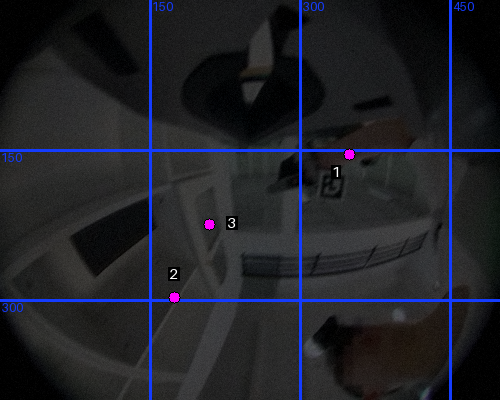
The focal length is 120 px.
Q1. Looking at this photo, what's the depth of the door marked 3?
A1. Approximately 0.508 m.

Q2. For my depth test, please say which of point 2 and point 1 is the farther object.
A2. Point 2.

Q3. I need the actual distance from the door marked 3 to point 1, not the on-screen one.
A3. Approximately 0.542 m.

